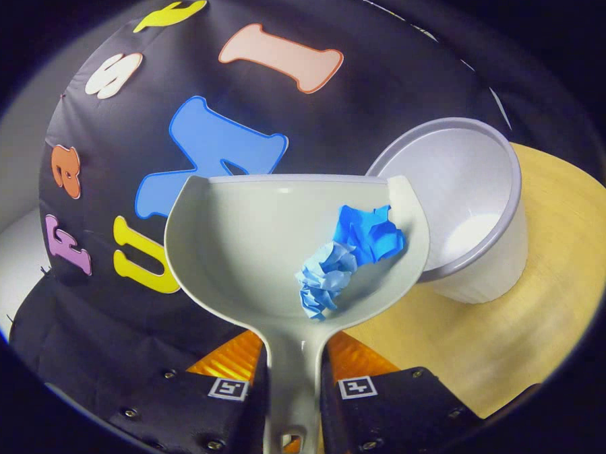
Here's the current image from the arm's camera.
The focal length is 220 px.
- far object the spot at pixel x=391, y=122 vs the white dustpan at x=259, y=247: spot at pixel x=391, y=122
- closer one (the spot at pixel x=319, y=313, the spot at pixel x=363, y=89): spot at pixel x=319, y=313
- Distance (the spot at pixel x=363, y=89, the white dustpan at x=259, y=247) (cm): 57
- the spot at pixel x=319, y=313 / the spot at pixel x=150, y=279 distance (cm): 69
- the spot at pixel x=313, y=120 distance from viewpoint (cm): 49
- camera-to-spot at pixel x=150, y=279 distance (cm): 56
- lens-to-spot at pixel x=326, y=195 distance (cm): 17
